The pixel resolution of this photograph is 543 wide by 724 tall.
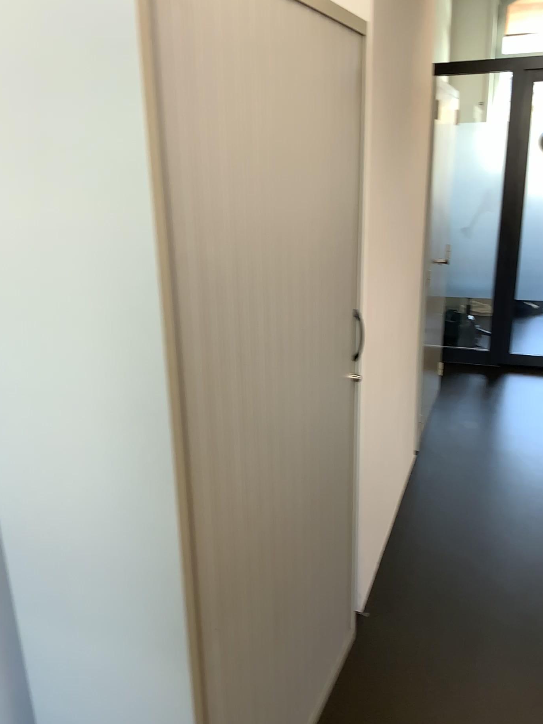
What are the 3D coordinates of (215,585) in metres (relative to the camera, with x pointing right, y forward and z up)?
(-0.10, 1.19, -0.42)

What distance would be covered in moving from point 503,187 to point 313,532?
357 centimetres

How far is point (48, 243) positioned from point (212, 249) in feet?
0.83

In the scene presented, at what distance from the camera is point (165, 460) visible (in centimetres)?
100

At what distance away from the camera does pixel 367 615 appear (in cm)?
227

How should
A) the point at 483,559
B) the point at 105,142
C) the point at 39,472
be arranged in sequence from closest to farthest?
the point at 105,142
the point at 39,472
the point at 483,559

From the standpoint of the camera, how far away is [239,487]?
1234 mm

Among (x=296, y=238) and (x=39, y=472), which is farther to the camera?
(x=296, y=238)

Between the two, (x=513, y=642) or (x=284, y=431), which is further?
(x=513, y=642)

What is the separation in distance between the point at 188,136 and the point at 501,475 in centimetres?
279

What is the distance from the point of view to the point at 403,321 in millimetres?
2758

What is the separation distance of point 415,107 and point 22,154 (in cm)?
208

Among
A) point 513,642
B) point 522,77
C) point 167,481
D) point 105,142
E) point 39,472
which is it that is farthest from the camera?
point 522,77

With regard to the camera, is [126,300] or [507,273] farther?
[507,273]

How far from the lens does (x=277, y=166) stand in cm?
124

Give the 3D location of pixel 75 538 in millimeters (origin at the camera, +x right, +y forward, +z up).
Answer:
(-346, 1121, -312)

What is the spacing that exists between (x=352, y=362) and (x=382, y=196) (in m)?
0.63

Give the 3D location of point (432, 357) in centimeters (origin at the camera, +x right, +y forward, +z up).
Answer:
(114, 447, 4)

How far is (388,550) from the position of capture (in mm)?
2627

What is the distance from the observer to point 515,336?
4853 mm

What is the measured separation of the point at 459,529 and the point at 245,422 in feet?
6.15

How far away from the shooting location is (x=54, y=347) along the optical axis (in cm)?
100

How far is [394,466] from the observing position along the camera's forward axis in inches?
110
